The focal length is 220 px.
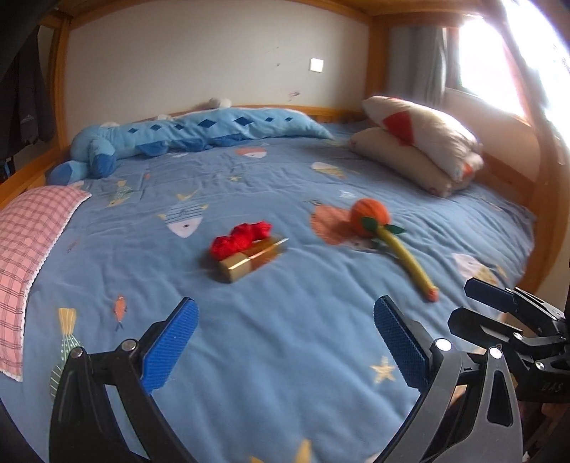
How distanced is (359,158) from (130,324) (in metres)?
1.00

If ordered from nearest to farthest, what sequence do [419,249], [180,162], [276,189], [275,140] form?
1. [419,249]
2. [276,189]
3. [180,162]
4. [275,140]

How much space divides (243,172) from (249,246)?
41.5 centimetres

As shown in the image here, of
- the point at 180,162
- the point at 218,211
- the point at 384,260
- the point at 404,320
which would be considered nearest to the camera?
the point at 404,320

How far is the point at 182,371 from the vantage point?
0.623ft

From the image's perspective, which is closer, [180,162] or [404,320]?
[404,320]

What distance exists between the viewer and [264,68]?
97.5 cm

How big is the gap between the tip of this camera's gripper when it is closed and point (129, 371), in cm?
9.8

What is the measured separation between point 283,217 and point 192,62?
1.06m

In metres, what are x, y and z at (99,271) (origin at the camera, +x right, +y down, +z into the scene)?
(-0.335, 0.060, 0.283)

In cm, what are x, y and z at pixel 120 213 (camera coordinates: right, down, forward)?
(-43.6, -6.3, 45.3)

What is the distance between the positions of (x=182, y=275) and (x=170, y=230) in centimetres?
13.7

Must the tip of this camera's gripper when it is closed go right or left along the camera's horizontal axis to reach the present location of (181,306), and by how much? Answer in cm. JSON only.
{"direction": "left", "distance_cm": 5.2}

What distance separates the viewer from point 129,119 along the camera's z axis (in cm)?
80.1

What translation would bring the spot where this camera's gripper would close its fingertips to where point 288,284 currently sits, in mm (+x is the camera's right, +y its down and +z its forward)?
(3, 31, 174)

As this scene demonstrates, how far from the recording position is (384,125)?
786 millimetres

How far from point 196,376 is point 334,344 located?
0.16 metres

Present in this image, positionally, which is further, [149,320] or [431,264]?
[431,264]

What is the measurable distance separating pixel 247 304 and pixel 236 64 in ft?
4.05

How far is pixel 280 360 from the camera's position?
0.21 m

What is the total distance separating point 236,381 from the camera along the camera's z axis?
0.622ft

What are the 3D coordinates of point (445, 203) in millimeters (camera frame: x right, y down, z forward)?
(514, -112, 563)

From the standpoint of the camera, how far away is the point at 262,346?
22.7cm

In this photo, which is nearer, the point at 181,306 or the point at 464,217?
the point at 181,306

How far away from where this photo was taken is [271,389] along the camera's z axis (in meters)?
0.19

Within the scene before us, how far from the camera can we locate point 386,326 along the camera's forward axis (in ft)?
0.31

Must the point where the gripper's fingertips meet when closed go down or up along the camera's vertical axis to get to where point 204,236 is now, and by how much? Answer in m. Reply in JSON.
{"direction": "up", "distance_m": 0.038}
